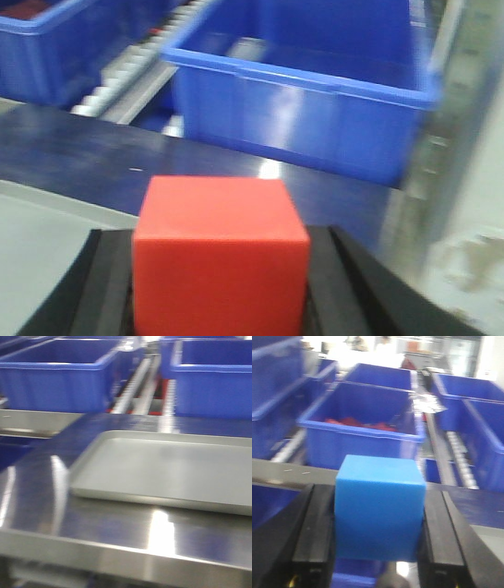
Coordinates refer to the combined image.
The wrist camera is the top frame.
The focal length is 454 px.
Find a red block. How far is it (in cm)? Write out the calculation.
Position in the image: (218, 284)
Opposite edges: (133, 273), (306, 273)
Apparent size = 306 - 133 = 173 px
Physical size ≈ 3.4 cm
Depth = focal length × physical size / apparent size = 454 × 3.4 / 173 = 8.9 cm
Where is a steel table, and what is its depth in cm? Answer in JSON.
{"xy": [57, 147], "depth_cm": 64.0}
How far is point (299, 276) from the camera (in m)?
0.089
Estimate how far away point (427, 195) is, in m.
0.733
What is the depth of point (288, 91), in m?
0.592
